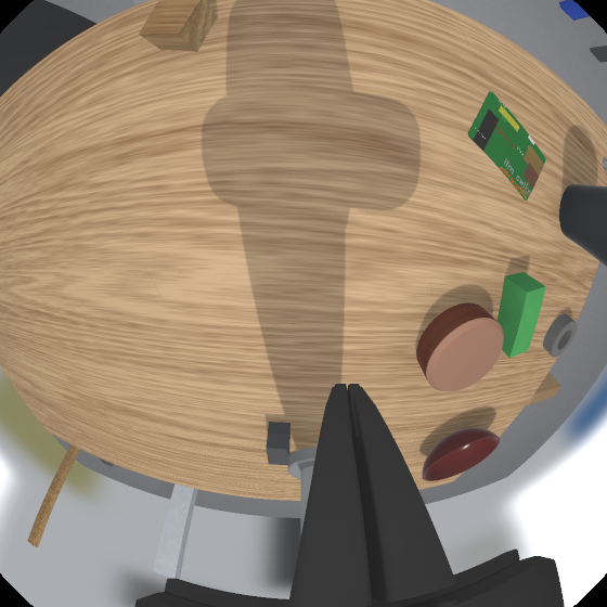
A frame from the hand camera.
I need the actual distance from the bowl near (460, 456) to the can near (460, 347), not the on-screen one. 31.1 cm
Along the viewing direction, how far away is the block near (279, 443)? 24.6 cm
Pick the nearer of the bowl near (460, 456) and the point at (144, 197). The point at (144, 197)
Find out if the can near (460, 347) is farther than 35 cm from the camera Nope
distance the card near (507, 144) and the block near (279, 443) 36.1 cm
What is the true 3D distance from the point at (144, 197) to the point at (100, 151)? 6.5 cm
